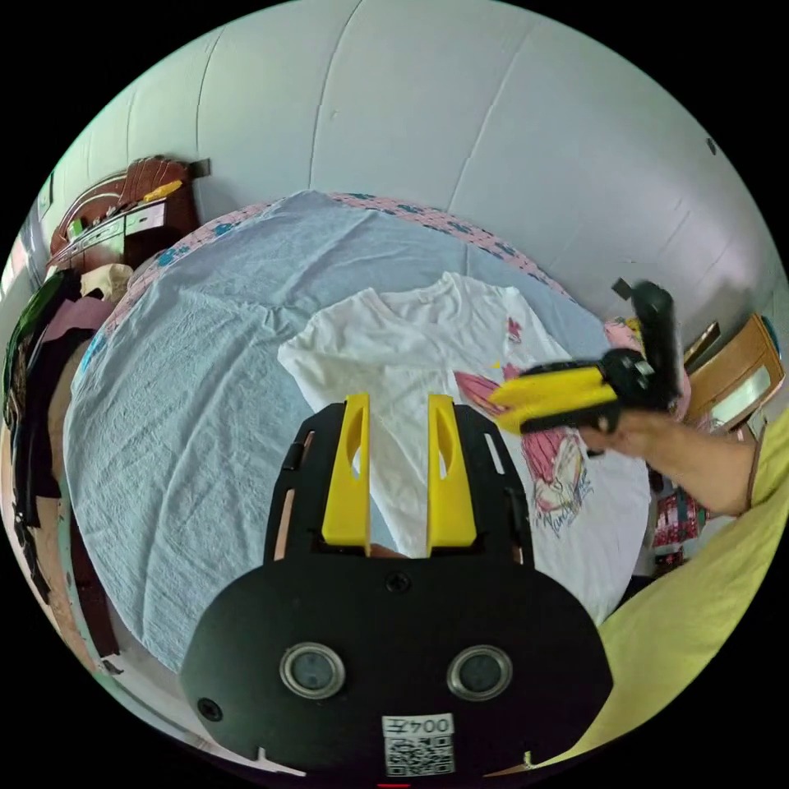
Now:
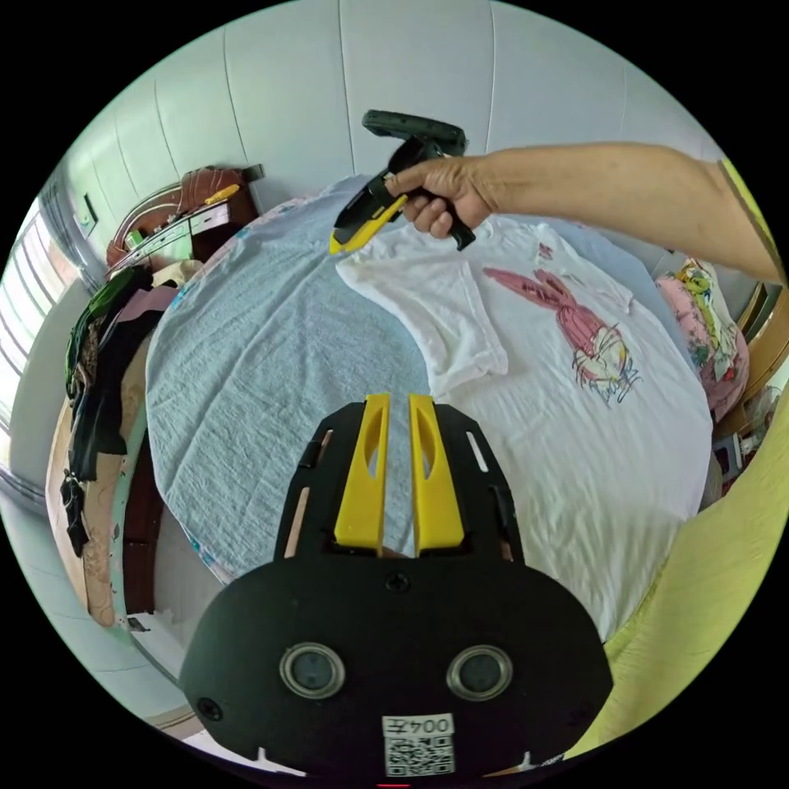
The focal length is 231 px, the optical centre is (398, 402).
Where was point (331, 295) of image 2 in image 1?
[261, 414]
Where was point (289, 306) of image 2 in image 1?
[208, 426]
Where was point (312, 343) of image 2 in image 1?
[245, 501]
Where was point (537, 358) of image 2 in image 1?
hidden
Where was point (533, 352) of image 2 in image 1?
hidden
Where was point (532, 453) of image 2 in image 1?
hidden
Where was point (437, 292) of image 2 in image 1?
[396, 420]
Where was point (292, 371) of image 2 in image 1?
[230, 539]
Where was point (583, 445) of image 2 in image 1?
hidden
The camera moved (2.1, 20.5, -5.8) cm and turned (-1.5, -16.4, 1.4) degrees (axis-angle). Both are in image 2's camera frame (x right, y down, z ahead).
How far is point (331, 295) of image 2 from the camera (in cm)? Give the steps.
Same point in image 1: (261, 414)
Lens distortion: too large to triangulate
Estimated depth ≈ 38.2 cm
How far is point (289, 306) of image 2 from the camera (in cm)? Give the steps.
Same point in image 1: (208, 426)
Lens distortion: too large to triangulate
Estimated depth ≈ 37.2 cm
